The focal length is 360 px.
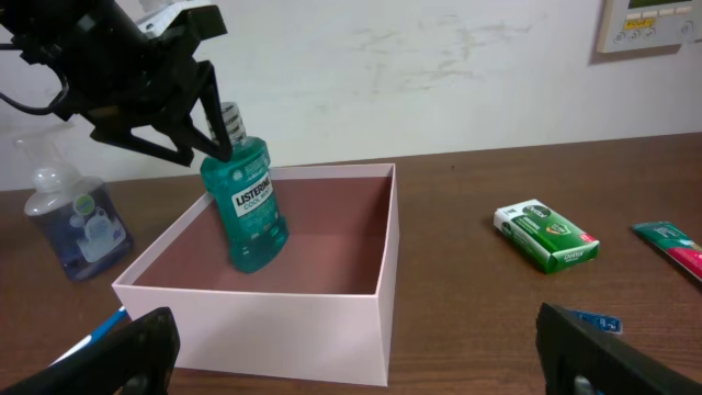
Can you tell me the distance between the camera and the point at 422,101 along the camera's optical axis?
0.582 m

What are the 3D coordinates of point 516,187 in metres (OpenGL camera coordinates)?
(0.233, 0.013, -0.492)

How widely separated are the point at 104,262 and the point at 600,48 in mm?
733

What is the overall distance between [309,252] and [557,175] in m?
0.370

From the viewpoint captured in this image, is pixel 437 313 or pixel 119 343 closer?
pixel 119 343

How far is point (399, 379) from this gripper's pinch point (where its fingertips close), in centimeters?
20.0

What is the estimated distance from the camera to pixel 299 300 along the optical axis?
0.720 feet

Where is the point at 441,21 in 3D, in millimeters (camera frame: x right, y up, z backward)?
(137, 256, -519)

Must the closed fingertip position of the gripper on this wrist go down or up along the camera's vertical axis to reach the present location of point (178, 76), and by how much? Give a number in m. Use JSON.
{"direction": "up", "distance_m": 0.114}

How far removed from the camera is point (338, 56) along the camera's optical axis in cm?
55.6

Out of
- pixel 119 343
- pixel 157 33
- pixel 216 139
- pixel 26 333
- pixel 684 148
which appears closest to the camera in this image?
pixel 119 343

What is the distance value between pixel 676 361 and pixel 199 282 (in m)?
0.395

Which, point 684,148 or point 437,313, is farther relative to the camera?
point 684,148

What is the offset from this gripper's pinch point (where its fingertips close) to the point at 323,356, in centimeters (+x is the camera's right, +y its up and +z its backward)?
(-1.7, -7.7, -15.4)

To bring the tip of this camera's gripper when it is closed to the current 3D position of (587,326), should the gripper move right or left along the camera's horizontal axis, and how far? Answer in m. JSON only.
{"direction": "right", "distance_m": 0.052}

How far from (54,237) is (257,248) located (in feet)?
0.765

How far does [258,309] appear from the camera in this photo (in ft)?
0.762

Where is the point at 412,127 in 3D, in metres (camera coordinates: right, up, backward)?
(0.111, 0.117, -0.607)

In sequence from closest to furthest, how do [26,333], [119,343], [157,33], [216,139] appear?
[119,343] → [157,33] → [216,139] → [26,333]

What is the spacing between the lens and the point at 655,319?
0.923 feet

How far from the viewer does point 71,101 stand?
234 millimetres

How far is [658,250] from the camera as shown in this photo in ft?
1.142

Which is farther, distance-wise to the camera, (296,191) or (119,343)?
(296,191)

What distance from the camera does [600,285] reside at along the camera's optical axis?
1.043 ft

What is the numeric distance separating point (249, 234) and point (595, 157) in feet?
1.706

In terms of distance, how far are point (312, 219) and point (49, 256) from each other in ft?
1.200

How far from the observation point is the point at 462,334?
29.1 cm
